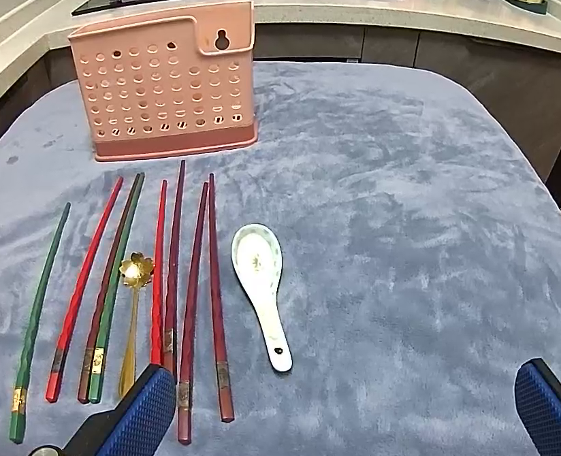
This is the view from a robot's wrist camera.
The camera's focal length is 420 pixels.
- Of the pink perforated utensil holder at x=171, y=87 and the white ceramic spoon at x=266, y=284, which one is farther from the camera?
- The pink perforated utensil holder
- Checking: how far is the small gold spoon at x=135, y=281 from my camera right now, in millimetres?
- 308 millimetres
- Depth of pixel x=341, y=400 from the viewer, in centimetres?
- 23.8 centimetres
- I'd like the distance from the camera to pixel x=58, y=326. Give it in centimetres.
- 28.2 centimetres
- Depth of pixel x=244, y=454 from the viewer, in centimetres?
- 21.6 centimetres
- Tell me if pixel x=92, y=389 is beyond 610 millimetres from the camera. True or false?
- False
